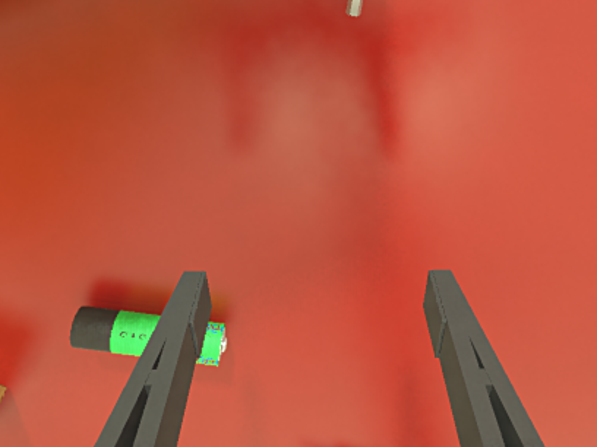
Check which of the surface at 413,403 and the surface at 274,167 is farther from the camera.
surface at 413,403
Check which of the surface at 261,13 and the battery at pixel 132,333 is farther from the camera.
battery at pixel 132,333
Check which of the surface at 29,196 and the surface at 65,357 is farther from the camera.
surface at 65,357
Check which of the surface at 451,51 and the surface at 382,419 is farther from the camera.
surface at 382,419
